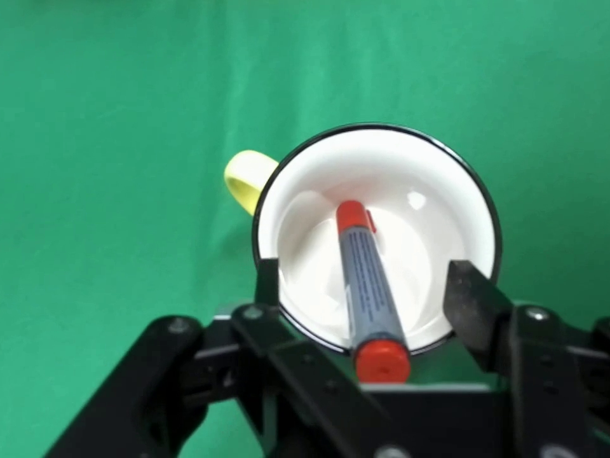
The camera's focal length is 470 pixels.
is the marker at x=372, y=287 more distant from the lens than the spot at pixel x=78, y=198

No.

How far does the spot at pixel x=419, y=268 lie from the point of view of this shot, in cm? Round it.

Roughly 20 centimetres.

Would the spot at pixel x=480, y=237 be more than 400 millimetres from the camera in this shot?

No.

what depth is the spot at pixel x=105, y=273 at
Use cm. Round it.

Roughly 27 centimetres.

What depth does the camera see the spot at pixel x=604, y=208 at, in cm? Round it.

Roughly 27 centimetres.

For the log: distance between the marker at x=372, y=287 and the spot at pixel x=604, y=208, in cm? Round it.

Roughly 18 centimetres.

